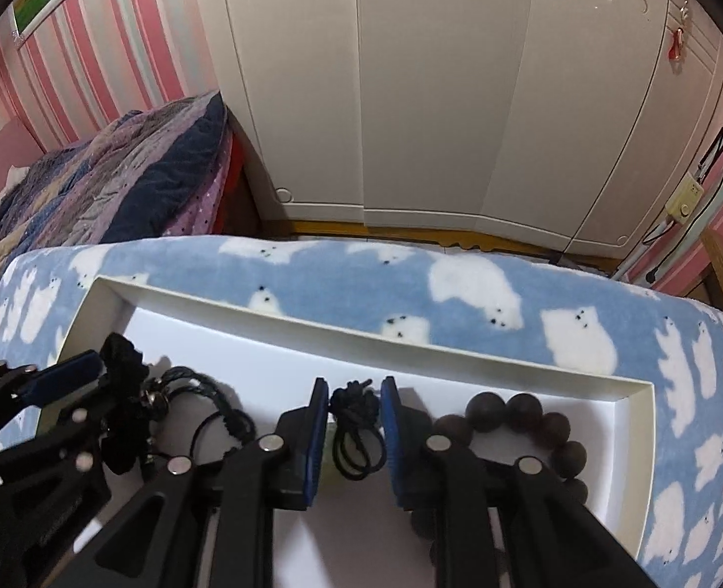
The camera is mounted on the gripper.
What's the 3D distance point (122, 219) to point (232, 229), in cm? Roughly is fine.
distance from point (122, 219) to point (232, 229) is roughly 40 centimetres

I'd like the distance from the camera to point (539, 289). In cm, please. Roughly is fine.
Measured from the camera, point (539, 289) is 17 centimetres away.

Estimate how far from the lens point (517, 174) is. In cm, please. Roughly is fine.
By my estimate, point (517, 174) is 80 centimetres from the camera.

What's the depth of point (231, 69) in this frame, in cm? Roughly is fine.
Point (231, 69) is at a depth of 60 centimetres.

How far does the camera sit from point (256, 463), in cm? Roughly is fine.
The camera sees point (256, 463) at a depth of 7 centimetres.

